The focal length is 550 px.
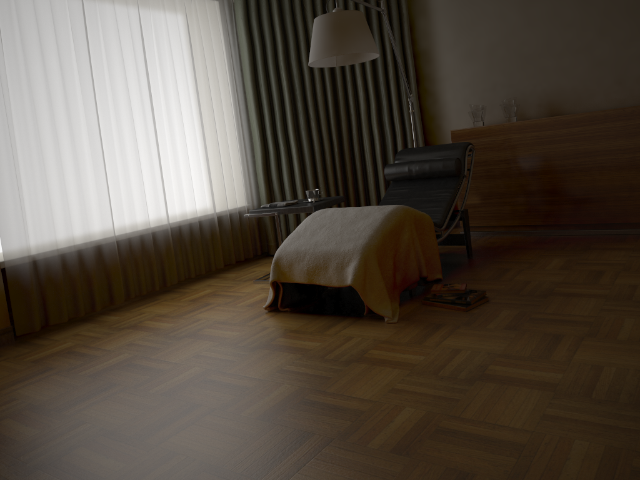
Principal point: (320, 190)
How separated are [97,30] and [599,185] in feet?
12.0

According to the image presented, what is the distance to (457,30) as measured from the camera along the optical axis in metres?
4.87

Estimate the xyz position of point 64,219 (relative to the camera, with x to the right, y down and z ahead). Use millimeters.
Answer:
(-1578, 177, 3404)

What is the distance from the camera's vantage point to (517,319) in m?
2.51

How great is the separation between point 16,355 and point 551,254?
326 centimetres

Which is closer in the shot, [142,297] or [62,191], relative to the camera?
[62,191]

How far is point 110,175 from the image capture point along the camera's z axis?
3704 millimetres

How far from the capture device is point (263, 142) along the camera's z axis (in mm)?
4762

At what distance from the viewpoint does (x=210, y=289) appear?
3.91 m

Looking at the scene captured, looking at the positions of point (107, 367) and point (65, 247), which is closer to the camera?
point (107, 367)

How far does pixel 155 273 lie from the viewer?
389cm

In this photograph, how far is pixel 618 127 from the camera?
386cm

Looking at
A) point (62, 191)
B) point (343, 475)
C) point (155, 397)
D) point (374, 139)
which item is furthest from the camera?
point (374, 139)

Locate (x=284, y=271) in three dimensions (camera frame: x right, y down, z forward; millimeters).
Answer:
(-197, 445, 3022)

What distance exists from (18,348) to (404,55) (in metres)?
3.73

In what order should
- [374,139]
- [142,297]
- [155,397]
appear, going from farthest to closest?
[374,139], [142,297], [155,397]

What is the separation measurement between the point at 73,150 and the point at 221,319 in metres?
1.43

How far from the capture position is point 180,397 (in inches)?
84.1

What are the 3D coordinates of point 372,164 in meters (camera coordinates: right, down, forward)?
(0.47, -0.24, 4.96)

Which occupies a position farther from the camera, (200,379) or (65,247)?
(65,247)

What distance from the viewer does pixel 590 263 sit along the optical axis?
3.30 meters

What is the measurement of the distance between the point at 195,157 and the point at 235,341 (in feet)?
6.37

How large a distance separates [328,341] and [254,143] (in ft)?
8.49
